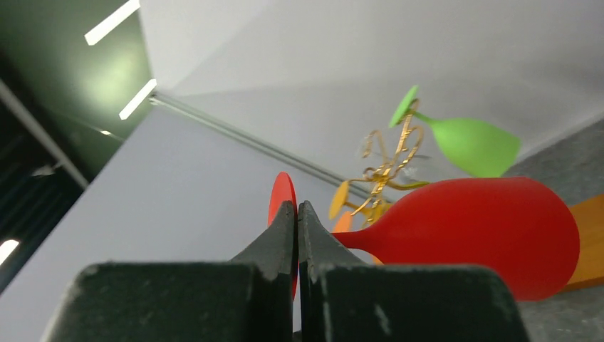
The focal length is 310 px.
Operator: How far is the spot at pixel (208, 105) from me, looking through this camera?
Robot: 947 mm
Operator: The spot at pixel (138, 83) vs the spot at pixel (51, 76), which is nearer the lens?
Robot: The spot at pixel (51, 76)
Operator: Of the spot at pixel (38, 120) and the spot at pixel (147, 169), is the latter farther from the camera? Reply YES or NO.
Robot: NO
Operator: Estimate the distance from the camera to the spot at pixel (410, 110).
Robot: 448 mm
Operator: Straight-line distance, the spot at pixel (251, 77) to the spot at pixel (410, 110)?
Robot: 464 mm
